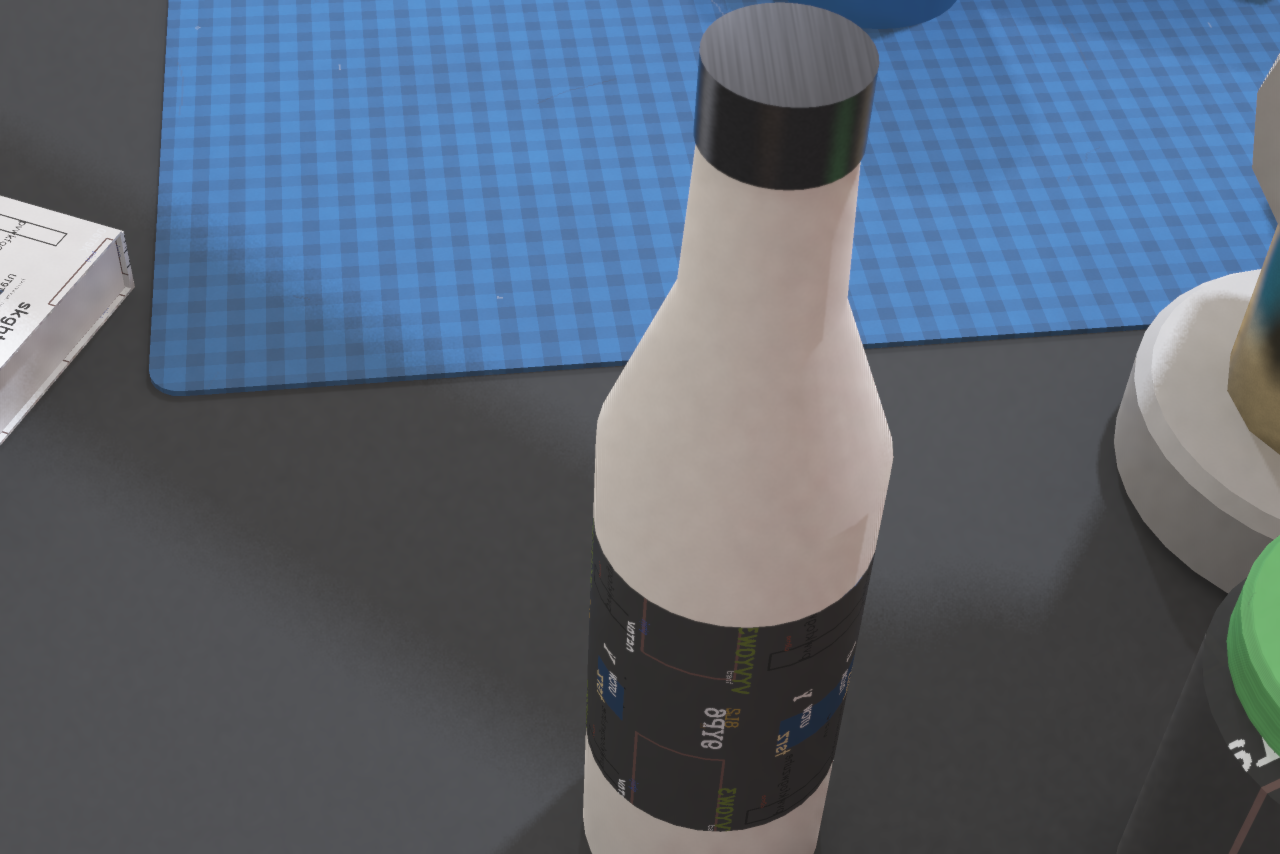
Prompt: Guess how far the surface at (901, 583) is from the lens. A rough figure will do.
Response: 21 in.

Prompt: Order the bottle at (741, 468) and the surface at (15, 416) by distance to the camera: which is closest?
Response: The bottle at (741, 468).

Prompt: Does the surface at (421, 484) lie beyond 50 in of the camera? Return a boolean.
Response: False

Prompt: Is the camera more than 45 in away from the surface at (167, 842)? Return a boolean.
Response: False

